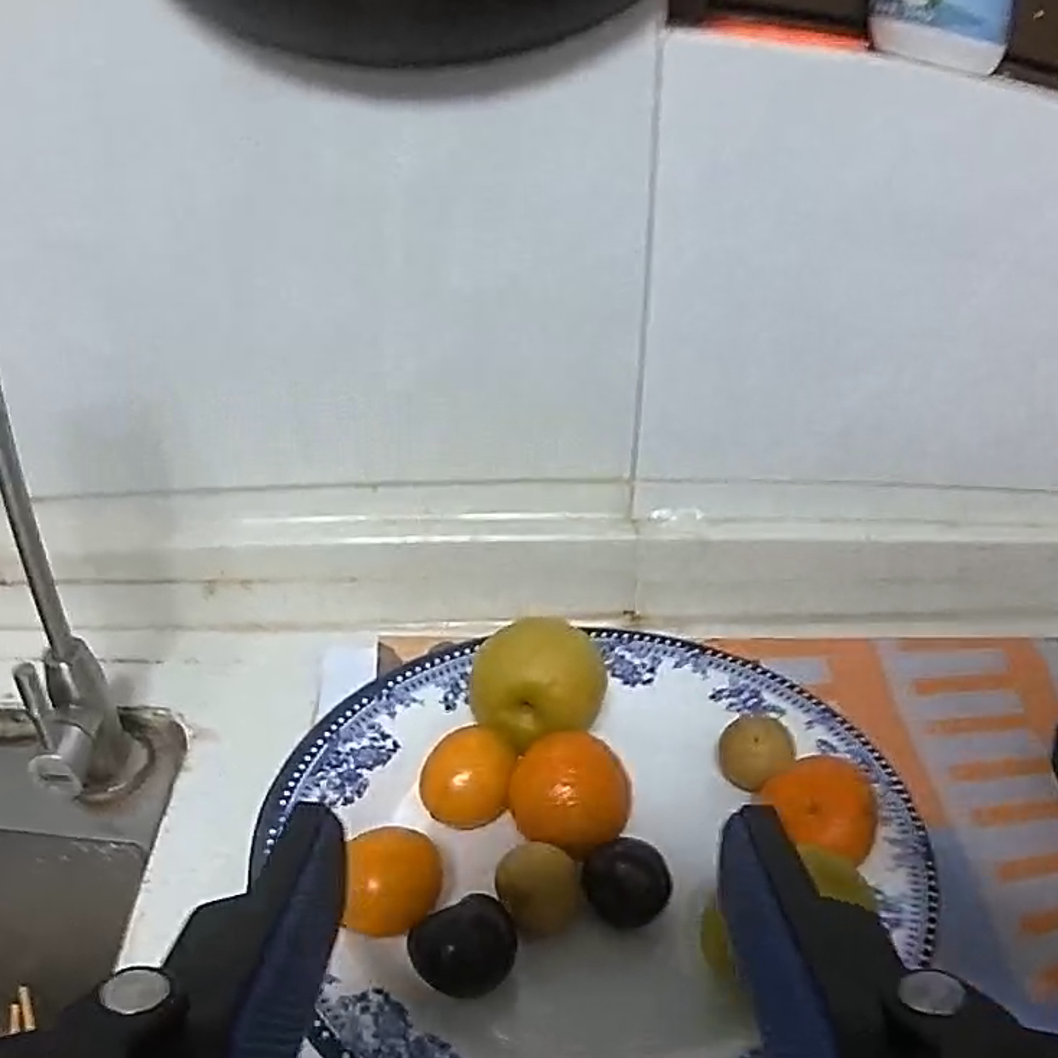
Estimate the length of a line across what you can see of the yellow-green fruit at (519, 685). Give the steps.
Actual size ~ 4.6 cm
Endpoints: (470, 702), (600, 658)
Apparent size = sqrt((600 - 470)**2 + (702 - 658)**2) = 137 px
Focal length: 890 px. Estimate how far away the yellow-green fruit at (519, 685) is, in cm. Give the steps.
Depth = focal length * actual size / apparent size = 890 * 4.6 / 137 = 29.9 cm
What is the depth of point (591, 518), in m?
0.373
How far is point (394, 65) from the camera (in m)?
0.261
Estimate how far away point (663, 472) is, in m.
0.366
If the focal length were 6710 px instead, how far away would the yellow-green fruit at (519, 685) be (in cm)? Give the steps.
Depth = focal length * actual size / apparent size = 6710 * 4.6 / 137 = 225.3 cm
